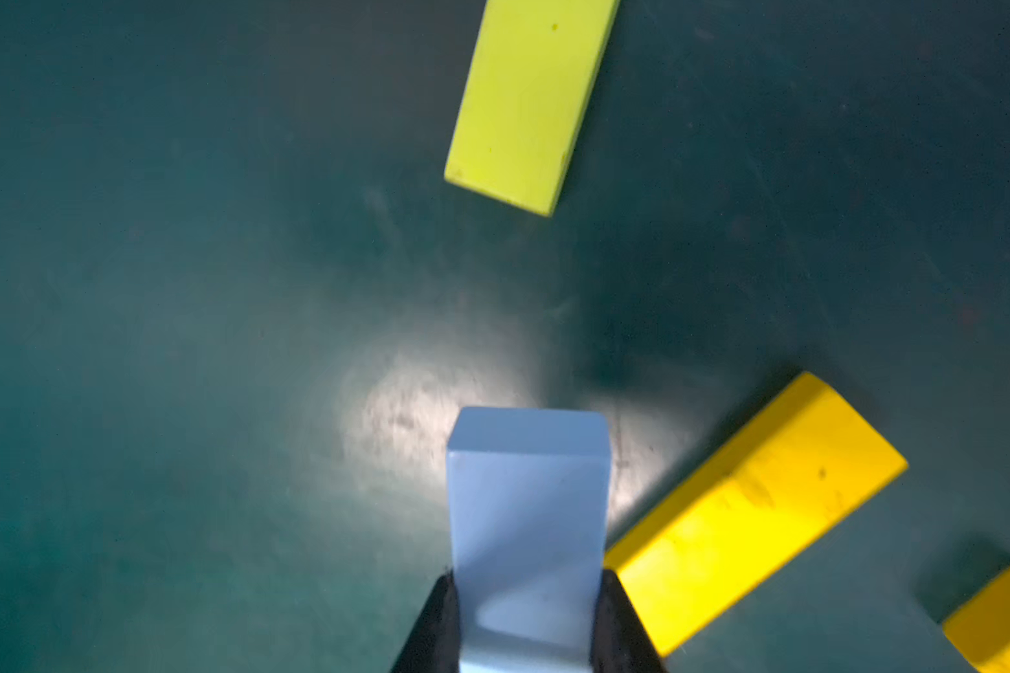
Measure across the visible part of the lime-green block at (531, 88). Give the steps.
Real span ≈ 3.1 cm
Opposite edges: (470, 69), (587, 106)
Apparent span = √((587 - 470)² + (106 - 69)²) = 123 px
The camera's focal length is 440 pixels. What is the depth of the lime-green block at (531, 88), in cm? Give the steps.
Depth = focal length · real span / apparent span = 440 · 3.1 / 123 = 11.1 cm
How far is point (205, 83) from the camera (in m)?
0.14
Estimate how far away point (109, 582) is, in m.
0.19
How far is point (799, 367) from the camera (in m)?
0.13
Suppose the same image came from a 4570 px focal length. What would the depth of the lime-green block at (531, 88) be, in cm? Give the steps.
Depth = focal length · real span / apparent span = 4570 · 3.1 / 123 = 115.2 cm
